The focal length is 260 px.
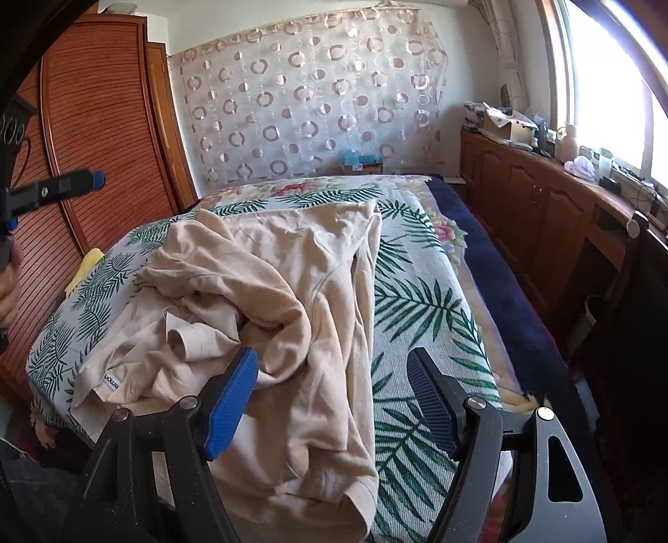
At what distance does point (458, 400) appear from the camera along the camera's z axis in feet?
0.247

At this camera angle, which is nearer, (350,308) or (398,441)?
(398,441)

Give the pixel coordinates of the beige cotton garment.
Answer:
[292, 292]

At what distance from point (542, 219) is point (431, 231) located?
1.092 meters

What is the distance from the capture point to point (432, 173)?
185.9 cm

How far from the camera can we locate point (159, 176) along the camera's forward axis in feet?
3.640

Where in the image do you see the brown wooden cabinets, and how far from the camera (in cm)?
(534, 205), 96.3 cm

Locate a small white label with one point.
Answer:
(111, 382)

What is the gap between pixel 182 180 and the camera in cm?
184.7

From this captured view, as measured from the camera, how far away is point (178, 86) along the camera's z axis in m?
1.453

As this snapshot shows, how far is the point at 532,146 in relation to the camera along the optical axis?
39.81 inches

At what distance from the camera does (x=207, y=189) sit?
211.6 cm

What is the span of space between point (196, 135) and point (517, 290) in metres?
2.458

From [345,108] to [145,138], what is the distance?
141.1cm

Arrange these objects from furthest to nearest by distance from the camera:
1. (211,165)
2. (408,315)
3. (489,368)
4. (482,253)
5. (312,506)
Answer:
(211,165), (482,253), (408,315), (489,368), (312,506)

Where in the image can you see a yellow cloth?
(85, 267)

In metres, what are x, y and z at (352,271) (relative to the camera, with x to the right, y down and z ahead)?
(0.020, -0.014, 0.255)

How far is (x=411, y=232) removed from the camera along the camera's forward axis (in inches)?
12.65

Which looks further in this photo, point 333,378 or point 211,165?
point 211,165

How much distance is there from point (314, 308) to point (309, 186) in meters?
1.267

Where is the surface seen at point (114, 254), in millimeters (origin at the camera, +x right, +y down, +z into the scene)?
(-497, -73, 440)
